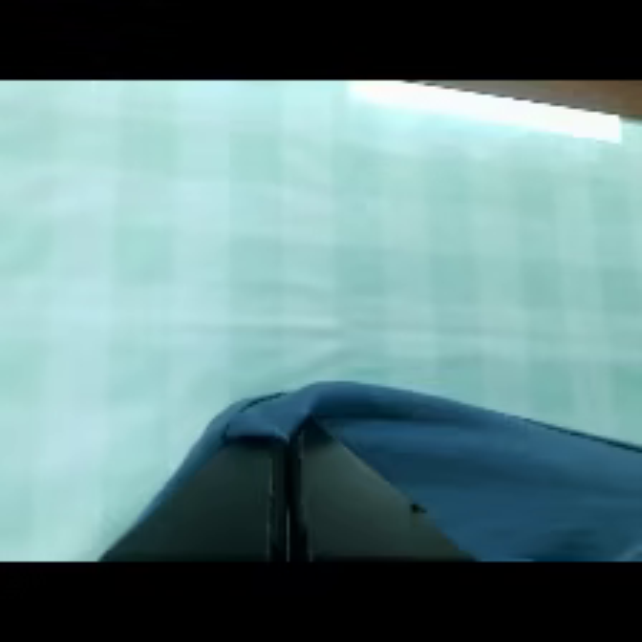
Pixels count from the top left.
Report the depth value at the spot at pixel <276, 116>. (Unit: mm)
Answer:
500 millimeters
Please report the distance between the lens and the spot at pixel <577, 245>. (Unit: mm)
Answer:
551 millimeters
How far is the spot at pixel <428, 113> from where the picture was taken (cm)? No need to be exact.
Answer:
54 centimeters
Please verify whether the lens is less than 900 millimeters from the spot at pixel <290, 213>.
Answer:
yes
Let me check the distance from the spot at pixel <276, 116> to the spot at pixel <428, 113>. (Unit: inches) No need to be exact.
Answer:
5 inches
